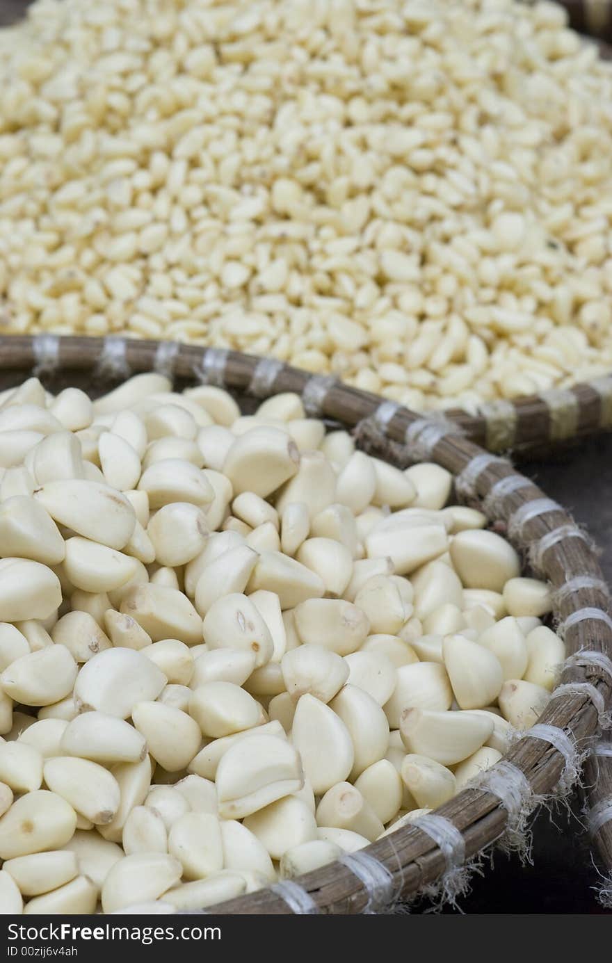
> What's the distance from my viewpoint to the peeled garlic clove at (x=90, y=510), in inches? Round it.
17 inches
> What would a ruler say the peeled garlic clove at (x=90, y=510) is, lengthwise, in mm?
28 millimetres
